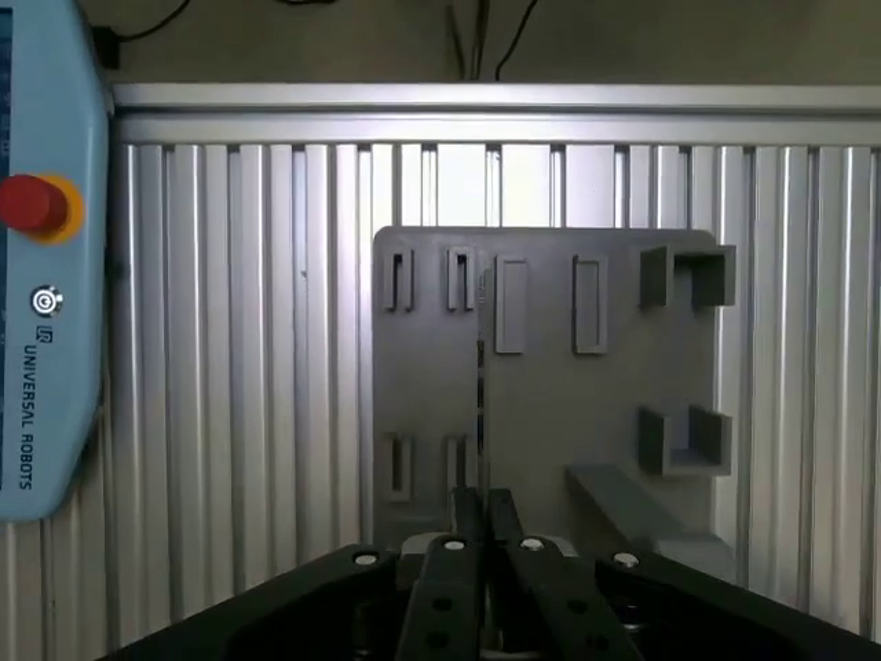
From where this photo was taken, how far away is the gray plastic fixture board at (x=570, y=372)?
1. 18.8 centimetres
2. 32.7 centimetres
2. 32.7 centimetres
